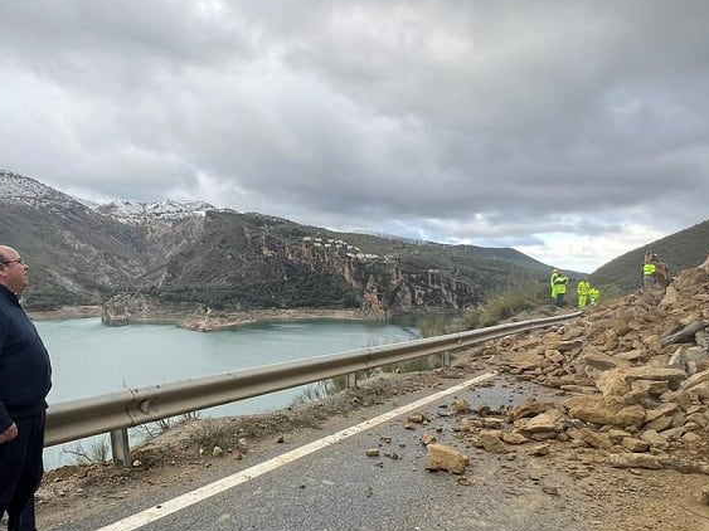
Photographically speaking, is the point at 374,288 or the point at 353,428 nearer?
the point at 353,428

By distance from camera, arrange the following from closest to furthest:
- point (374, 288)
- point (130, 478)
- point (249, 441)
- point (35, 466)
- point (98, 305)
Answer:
point (35, 466), point (130, 478), point (249, 441), point (98, 305), point (374, 288)

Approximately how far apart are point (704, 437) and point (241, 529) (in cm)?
389

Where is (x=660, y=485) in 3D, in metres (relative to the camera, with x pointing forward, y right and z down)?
(4.13, 2.12, 1.60)

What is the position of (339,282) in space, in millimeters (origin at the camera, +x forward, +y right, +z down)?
(61744, -2332, 2370)

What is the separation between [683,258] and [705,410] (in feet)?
162

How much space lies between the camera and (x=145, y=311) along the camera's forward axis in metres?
39.9

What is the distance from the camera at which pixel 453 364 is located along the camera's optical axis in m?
9.99

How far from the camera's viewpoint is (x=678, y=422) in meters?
5.13

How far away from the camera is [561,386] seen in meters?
7.32

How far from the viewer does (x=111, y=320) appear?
105ft

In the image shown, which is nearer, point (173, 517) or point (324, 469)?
point (173, 517)

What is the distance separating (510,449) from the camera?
4802 mm

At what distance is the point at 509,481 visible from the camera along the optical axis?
408 cm

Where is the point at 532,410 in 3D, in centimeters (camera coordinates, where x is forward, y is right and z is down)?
(574, 172, 152)

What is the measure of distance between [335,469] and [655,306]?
348 inches

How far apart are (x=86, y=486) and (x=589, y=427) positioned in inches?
175

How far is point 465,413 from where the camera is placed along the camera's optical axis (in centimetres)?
606

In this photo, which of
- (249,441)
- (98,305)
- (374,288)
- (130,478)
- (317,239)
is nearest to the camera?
(130,478)

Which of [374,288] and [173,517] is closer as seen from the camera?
[173,517]

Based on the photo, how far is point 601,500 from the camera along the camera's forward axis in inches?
149

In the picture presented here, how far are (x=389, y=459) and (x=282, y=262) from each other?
65129mm

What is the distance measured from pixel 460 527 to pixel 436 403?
3.48 meters
